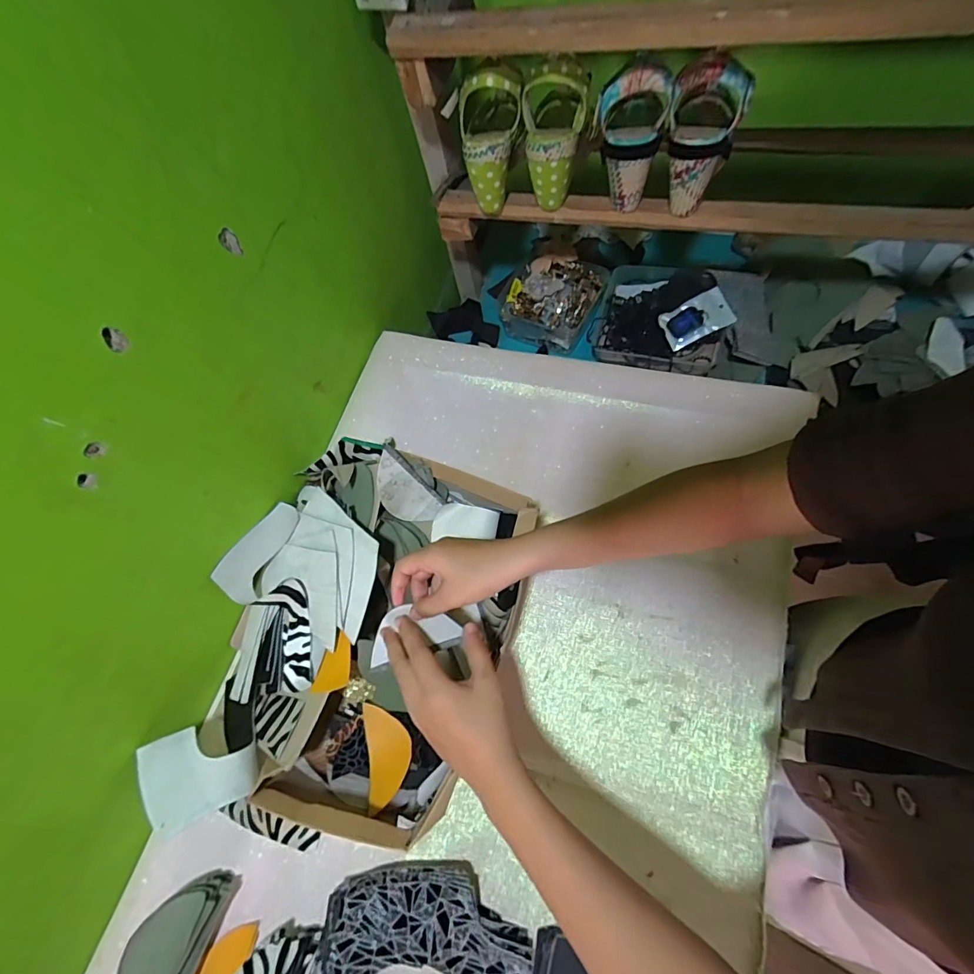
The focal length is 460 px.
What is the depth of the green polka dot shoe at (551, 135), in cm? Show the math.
Opposite edges: (556, 57), (551, 212)
Real span across the line of sight: about 19.2 cm
Apparent span = sqrt((556 - 551)^2 + (212 - 57)^2) = 155 px
Distance from the camera = focal length * real span / apparent span = 460 * 19.2 / 155 = 57.0 cm
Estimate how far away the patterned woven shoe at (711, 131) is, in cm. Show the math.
Opposite edges: (726, 51), (672, 214)
Real span across the line of sight: about 19.5 cm
Apparent span = sqrt((726 - 672)^2 + (214 - 51)^2) = 172 px
Distance from the camera = focal length * real span / apparent span = 460 * 19.5 / 172 = 52.2 cm
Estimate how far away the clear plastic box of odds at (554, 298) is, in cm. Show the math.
Opposite edges: (575, 258), (540, 344)
Real span across the line of sight: about 17.0 cm
Apparent span = sqrt((575 - 540)^2 + (344 - 258)^2) = 93 px
Distance from the camera = focal length * real span / apparent span = 460 * 17.0 / 93 = 84.1 cm
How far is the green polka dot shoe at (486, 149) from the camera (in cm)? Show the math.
Opposite edges: (490, 65), (486, 215)
Real span across the line of sight: about 19.2 cm
Apparent span = sqrt((490 - 486)^2 + (215 - 65)^2) = 150 px
Distance from the camera = focal length * real span / apparent span = 460 * 19.2 / 150 = 58.9 cm
